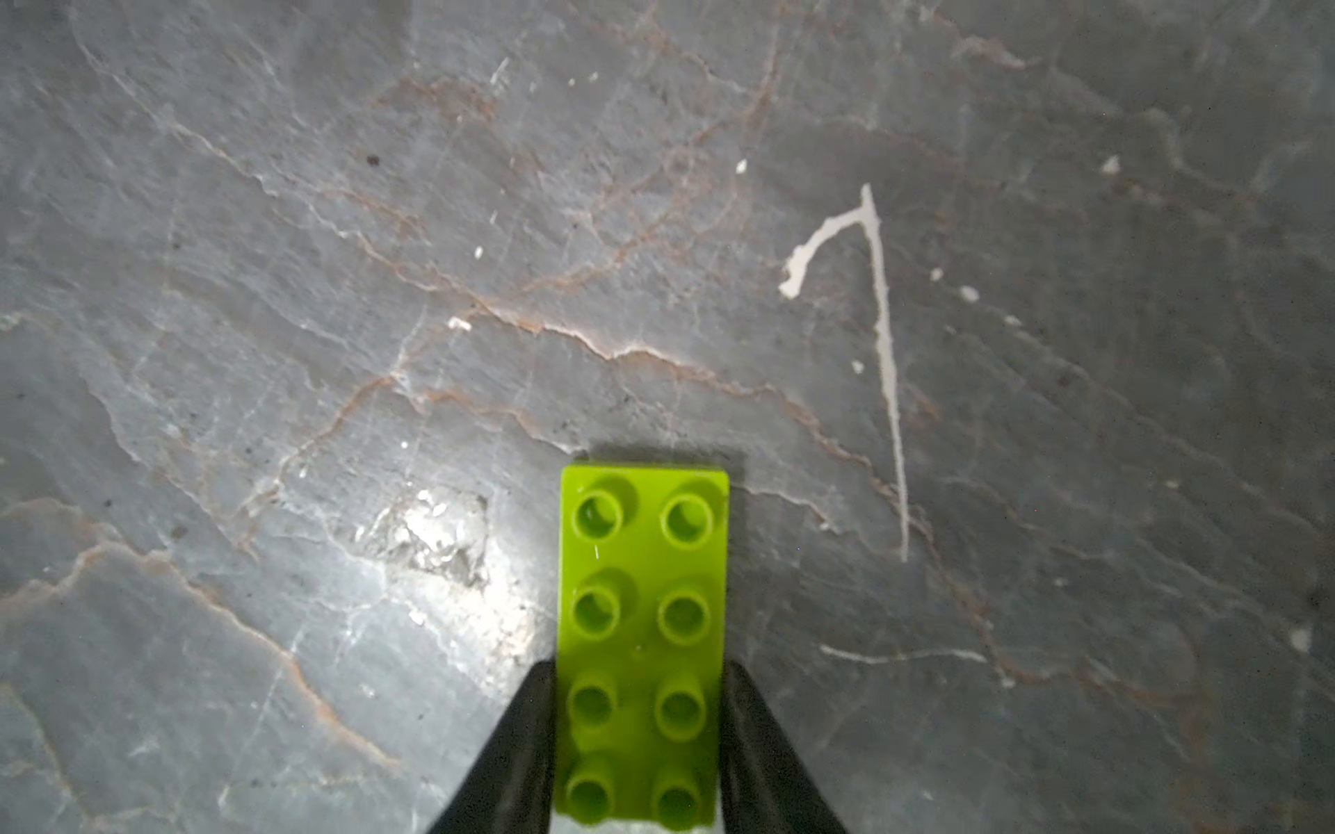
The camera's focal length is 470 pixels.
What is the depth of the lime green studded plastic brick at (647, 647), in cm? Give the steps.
True size ≈ 3.0 cm
Opposite edges: (557, 645), (722, 650)
Size in pixels = sqrt((722 - 557)^2 + (650 - 645)^2) = 165 px
Distance = focal length * true size / size in pixels = 470 * 3.0 / 165 = 8.5 cm
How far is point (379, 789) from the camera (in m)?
0.102
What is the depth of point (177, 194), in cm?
10.1
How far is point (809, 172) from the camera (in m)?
0.093
